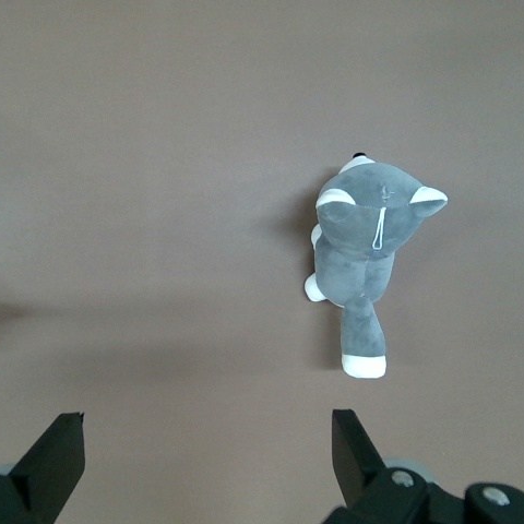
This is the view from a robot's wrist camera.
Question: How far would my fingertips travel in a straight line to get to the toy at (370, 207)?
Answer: 345 mm.

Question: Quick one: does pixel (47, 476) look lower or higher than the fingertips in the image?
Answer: Lower.

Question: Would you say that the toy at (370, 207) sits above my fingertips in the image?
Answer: Yes.

